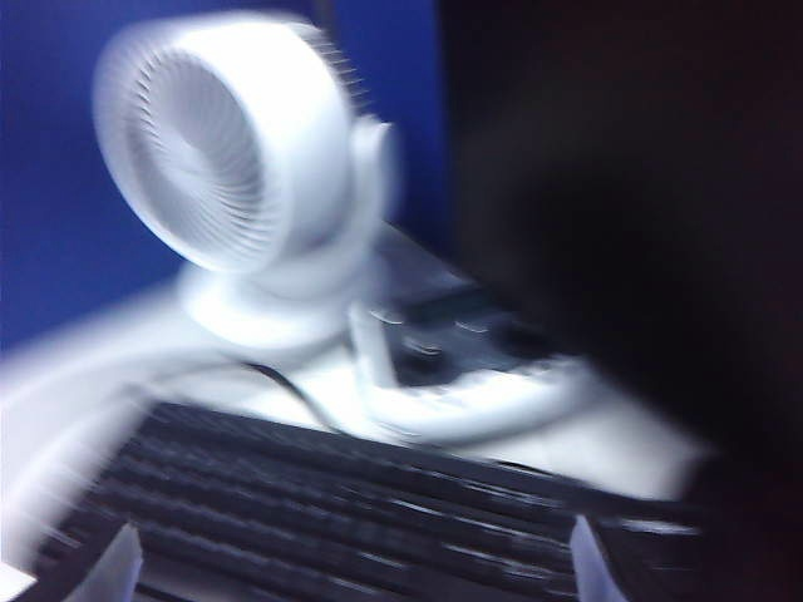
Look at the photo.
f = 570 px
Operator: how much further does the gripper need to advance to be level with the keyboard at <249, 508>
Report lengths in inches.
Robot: 8in.
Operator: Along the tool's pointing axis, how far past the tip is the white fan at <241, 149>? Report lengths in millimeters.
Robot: 349mm.
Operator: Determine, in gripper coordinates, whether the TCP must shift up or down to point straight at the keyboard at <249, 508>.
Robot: Down.
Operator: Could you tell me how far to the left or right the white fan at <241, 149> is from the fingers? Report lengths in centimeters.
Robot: Left by 12cm.
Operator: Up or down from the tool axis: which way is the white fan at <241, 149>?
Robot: Down.
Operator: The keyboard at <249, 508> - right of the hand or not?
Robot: No.
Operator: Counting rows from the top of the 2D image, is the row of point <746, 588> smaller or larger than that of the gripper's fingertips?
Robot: Larger.
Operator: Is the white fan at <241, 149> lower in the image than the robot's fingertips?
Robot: No.
